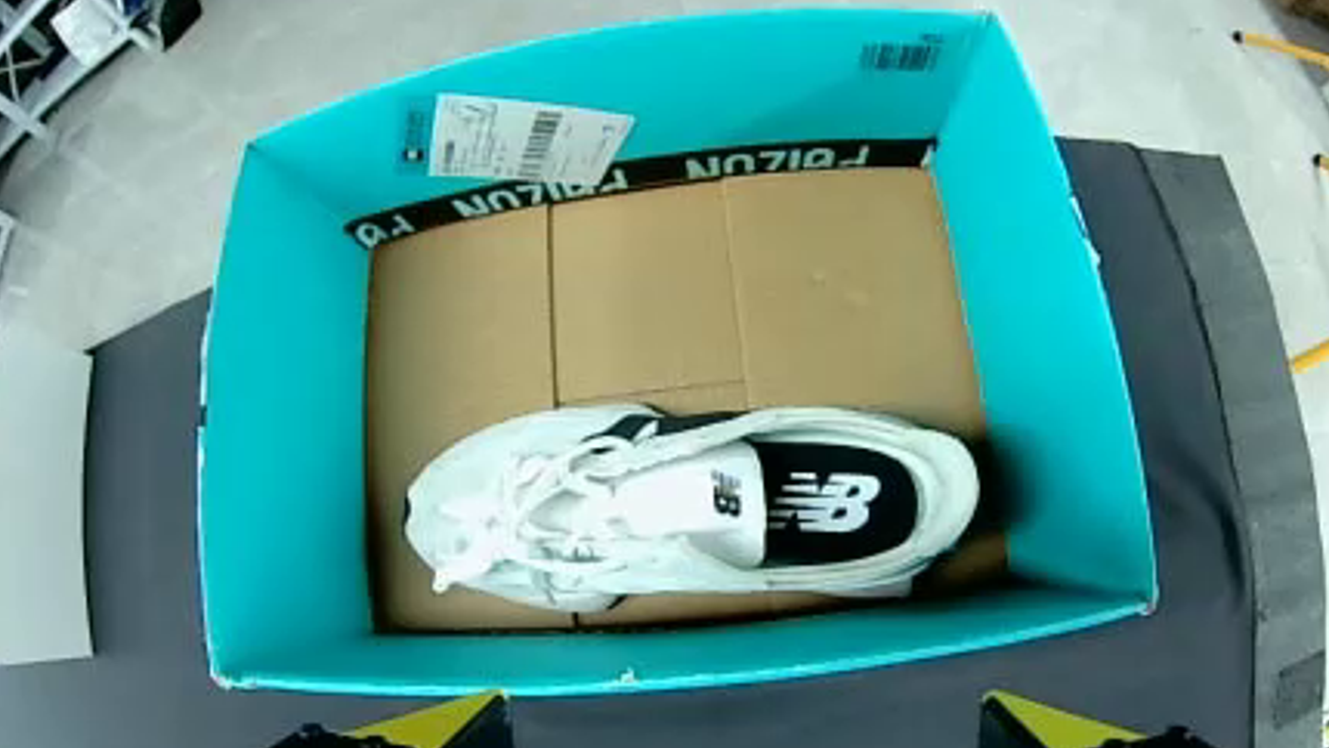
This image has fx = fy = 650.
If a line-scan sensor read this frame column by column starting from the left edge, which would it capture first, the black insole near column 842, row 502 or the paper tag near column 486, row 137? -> the paper tag
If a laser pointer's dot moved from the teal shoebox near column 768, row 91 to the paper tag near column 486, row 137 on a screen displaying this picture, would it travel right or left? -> left
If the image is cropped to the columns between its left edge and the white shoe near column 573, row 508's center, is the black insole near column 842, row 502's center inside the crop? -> no
